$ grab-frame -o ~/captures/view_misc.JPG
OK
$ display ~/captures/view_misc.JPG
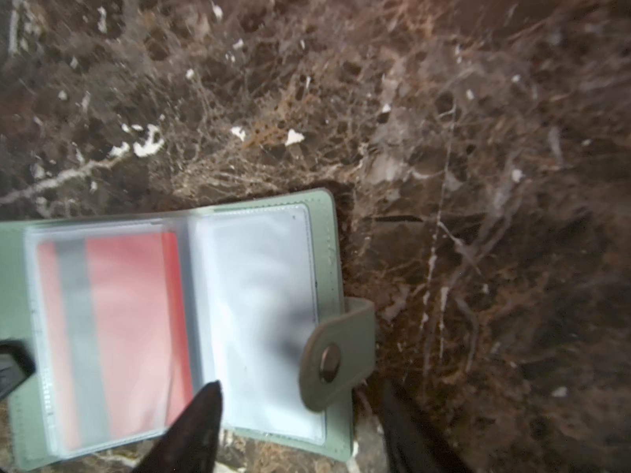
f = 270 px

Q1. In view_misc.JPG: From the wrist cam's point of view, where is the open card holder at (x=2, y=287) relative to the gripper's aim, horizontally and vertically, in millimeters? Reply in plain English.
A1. Correction is 124 mm to the left and 23 mm up.

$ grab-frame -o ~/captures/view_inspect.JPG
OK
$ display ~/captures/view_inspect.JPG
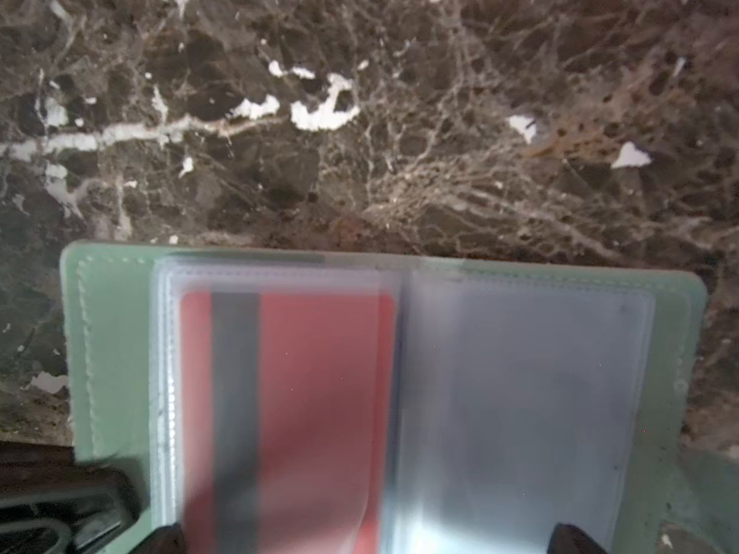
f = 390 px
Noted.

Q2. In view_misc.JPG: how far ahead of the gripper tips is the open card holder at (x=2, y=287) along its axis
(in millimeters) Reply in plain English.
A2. Looks like 32 mm.

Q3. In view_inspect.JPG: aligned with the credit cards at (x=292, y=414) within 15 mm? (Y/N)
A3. N

